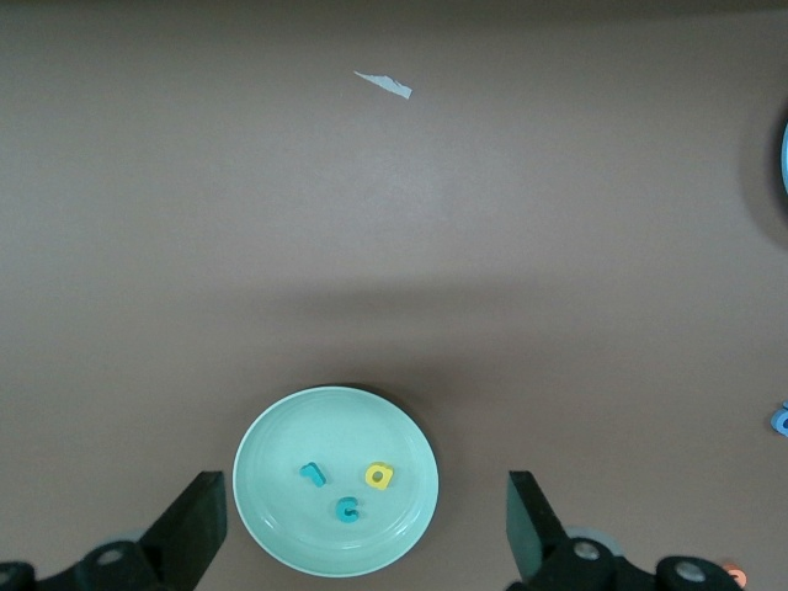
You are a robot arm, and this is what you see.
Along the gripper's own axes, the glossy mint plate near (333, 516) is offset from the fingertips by 6 cm to the left, 18 cm down and 30 cm forward.
